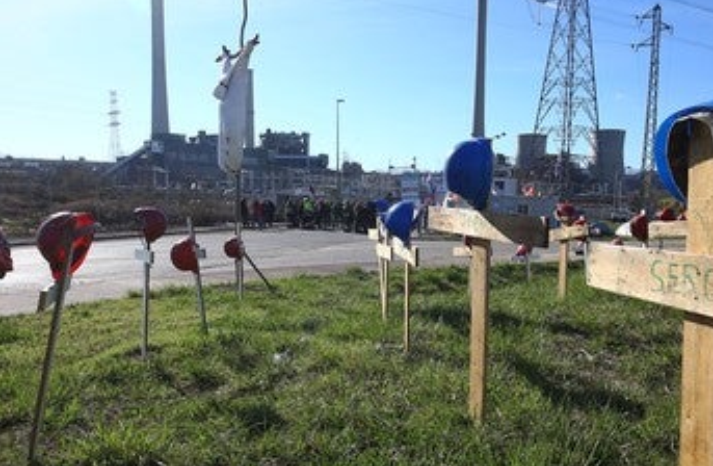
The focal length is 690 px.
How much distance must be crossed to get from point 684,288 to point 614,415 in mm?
2235

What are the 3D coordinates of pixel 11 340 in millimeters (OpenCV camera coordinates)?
(-3612, 1142, 7582)

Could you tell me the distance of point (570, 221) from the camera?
428 inches

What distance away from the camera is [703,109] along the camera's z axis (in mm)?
1951

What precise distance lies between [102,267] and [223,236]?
582 inches

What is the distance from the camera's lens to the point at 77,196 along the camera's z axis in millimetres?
39264

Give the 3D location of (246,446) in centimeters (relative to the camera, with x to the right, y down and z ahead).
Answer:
(-60, 119, 384)

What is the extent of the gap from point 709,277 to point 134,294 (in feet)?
35.1

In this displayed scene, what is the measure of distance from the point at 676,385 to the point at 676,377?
0.74ft

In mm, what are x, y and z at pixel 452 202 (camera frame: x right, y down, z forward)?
(836, -258, 5901)

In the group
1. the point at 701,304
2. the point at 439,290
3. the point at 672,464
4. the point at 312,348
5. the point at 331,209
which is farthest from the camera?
the point at 331,209

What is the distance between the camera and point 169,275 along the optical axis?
14.9 m

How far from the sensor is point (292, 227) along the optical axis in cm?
3730

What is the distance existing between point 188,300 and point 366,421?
21.8ft

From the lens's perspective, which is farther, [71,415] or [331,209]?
[331,209]

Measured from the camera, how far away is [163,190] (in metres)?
51.4

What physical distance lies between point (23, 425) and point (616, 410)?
3.77 meters

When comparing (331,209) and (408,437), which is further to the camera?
(331,209)

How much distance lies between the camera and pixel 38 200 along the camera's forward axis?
36.4 m

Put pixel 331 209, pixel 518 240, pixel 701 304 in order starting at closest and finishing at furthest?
pixel 701 304
pixel 518 240
pixel 331 209

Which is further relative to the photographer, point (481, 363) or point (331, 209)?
point (331, 209)

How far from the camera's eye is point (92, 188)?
1695 inches

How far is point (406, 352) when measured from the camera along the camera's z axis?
5.91 meters
